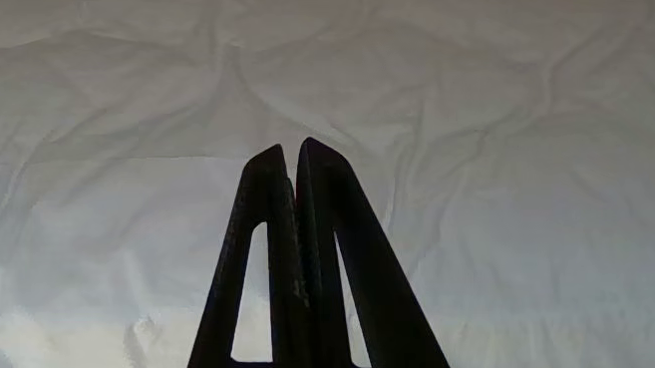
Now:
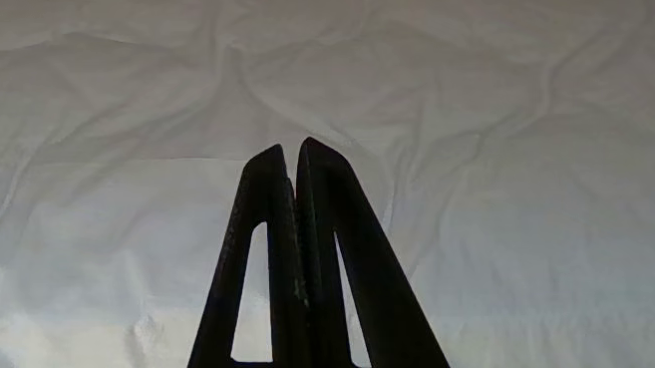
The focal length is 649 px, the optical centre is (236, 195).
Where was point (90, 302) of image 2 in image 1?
[89, 302]
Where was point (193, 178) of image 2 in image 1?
[193, 176]
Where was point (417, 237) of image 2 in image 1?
[417, 236]
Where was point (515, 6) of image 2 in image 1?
[516, 3]
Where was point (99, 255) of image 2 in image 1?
[98, 255]
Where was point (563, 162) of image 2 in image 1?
[564, 160]
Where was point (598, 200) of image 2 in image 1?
[599, 199]
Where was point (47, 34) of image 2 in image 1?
[45, 32]
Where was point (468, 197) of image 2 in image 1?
[468, 196]
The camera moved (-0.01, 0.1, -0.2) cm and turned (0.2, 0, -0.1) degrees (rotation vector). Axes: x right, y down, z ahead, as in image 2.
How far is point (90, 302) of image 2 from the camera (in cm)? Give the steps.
Match in image 1: (89, 302)
Lens distortion: small
Corrected for the turn = (89, 302) rotated by (-0.2, 0, 0.1) degrees = (89, 304)
Parallax in y = 304 - 302 = 2 px, too small to triangulate
Estimated depth: about 44.7 cm
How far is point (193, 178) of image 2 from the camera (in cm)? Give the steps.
Match in image 1: (193, 176)
Lens distortion: small
Corrected for the turn = (193, 176) rotated by (-0.2, 0, 0.1) degrees = (193, 178)
Parallax in x = 193 - 193 = 0 px, too small to triangulate
Estimated depth: about 49.5 cm
